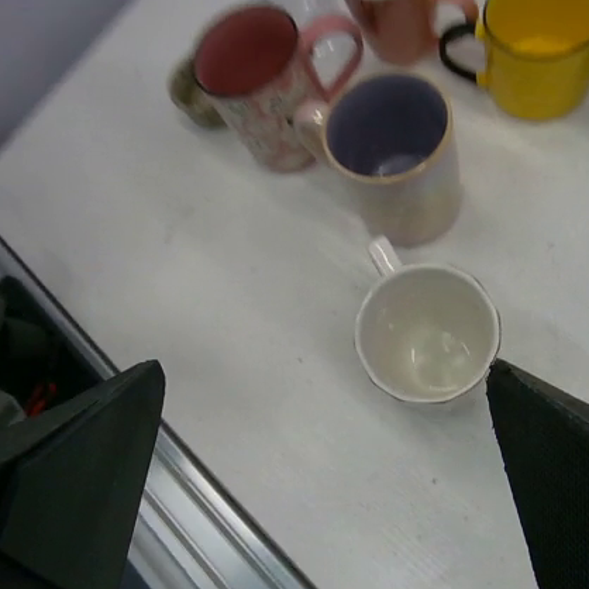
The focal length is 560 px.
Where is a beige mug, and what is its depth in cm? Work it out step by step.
Location: (386, 131)
Edges: (358, 82), (424, 241)
Size in pixels = √((424 − 358)² + (241 − 82)²) = 172 px
True size ≈ 13.0 cm
Depth = focal length × true size ÷ size in pixels = 560 × 13.0 ÷ 172 = 42.3 cm
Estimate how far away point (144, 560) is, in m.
0.434
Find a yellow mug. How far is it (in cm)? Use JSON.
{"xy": [543, 26], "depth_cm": 44.1}
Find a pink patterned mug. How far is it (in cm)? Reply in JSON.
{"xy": [254, 71], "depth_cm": 44.0}
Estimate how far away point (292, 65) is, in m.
0.400
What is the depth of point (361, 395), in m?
0.432
